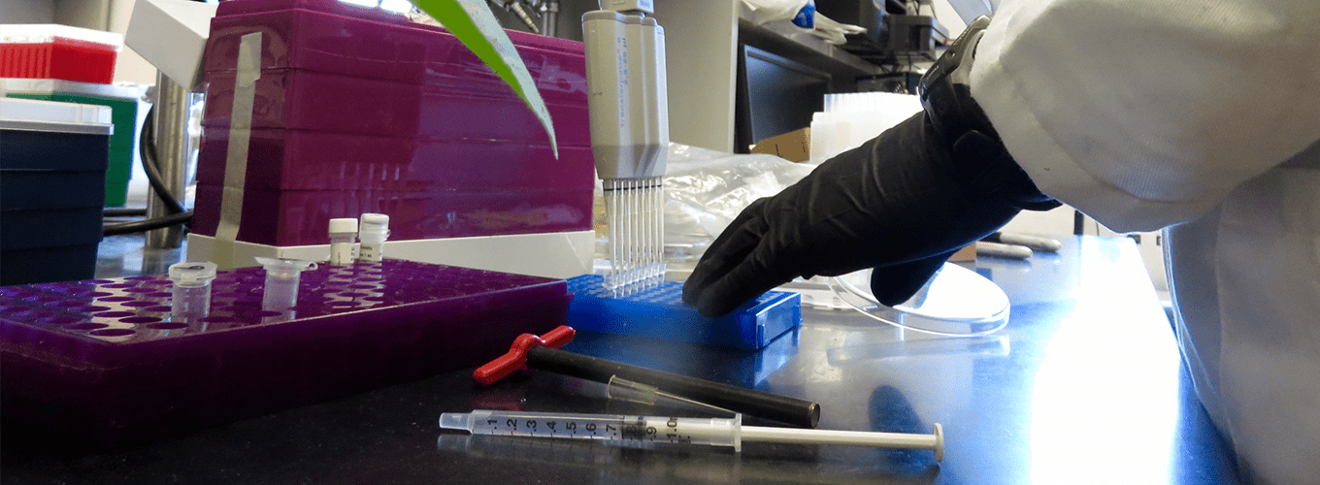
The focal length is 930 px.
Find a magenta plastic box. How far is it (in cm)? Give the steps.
Location: (402, 212)
Endpoints: (195, 216), (587, 209)
Size in pixels = √((587 − 195)² + (216 − 209)²) = 392 px
Actual size ≈ 21.6 cm
Depth = focal length × actual size / size in pixels = 930 × 21.6 / 392 = 51.2 cm
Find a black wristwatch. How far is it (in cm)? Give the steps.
Location: (974, 125)
Endpoints: (940, 55), (1012, 205)
Size in pixels = √((1012 − 940)² + (205 − 55)²) = 166 px
Actual size ≈ 6.7 cm
Depth = focal length × actual size / size in pixels = 930 × 6.7 / 166 = 37.5 cm
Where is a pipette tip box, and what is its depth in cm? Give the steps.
Location: (678, 316)
Endpoints: (571, 306), (798, 324)
Size in pixels = √((798 − 571)² + (324 − 306)²) = 228 px
Actual size ≈ 11.4 cm
Depth = focal length × actual size / size in pixels = 930 × 11.4 / 228 = 46.5 cm
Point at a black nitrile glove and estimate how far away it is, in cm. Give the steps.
Location: (875, 210)
Endpoints: (682, 294), (1007, 154)
Size in pixels = √((1007 − 682)² + (294 − 154)²) = 354 px
Actual size ≈ 16.6 cm
Depth = focal length × actual size / size in pixels = 930 × 16.6 / 354 = 43.6 cm
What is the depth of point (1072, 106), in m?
0.32
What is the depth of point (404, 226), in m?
0.51
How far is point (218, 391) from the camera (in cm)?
29.2
